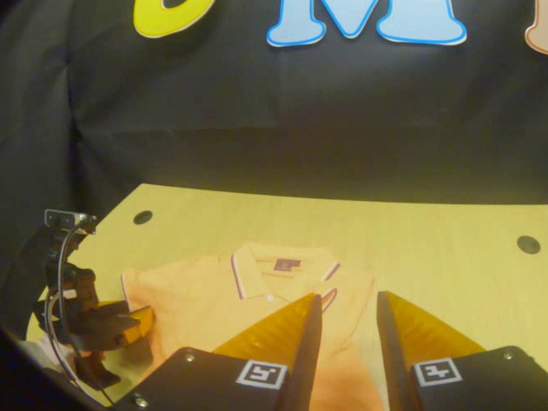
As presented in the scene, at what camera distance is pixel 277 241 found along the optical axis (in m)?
0.486

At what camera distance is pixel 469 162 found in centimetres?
41.5

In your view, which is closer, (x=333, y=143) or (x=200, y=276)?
(x=200, y=276)

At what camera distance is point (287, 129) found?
523 millimetres

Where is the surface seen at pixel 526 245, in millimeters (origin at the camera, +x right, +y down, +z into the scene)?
(454, 103, 323)

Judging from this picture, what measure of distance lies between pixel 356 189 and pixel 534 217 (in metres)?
0.424

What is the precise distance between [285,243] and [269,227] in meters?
0.061

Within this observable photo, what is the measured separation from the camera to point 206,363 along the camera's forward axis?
3.08 inches

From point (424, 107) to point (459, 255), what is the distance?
31.2 centimetres

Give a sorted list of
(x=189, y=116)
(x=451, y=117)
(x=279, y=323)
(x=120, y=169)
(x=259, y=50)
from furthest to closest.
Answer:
(x=120, y=169) > (x=189, y=116) > (x=259, y=50) > (x=451, y=117) > (x=279, y=323)

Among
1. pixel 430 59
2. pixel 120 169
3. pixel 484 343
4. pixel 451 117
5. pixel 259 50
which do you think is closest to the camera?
pixel 484 343

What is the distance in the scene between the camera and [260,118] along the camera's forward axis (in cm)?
52.9

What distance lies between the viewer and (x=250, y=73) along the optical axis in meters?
0.479

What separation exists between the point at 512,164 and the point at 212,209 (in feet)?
2.212

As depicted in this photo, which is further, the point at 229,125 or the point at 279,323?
the point at 229,125

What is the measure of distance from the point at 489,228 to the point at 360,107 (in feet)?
1.229

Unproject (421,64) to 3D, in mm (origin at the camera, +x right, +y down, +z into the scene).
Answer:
(238, -278, 343)

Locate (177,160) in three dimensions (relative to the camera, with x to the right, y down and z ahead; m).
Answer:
(-0.266, -0.128, 0.673)

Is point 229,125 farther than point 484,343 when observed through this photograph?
Yes

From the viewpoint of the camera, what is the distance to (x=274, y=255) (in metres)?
0.449

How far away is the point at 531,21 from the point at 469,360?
1.878 ft

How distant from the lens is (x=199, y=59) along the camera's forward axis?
19.46 inches

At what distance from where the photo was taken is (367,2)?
31.1 centimetres
